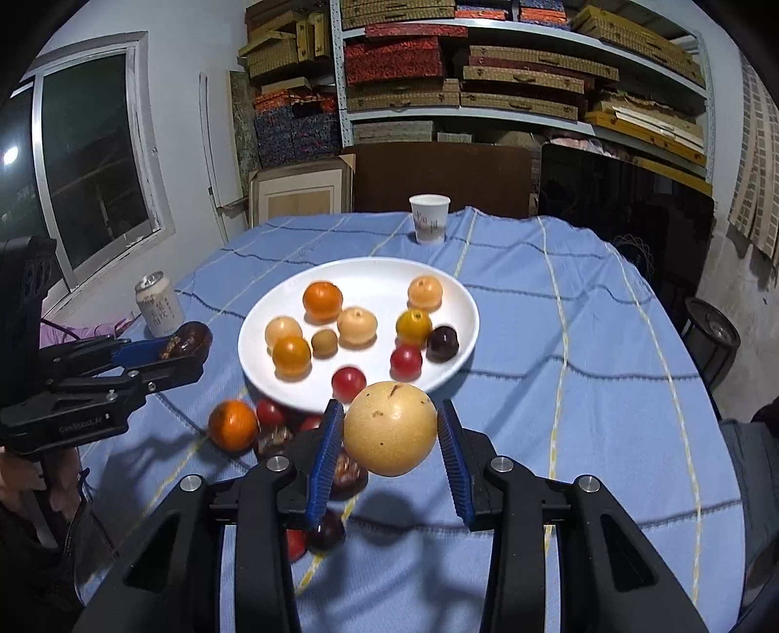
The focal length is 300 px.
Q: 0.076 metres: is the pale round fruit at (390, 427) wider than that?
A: No
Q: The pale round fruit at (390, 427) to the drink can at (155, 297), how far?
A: 0.405 metres
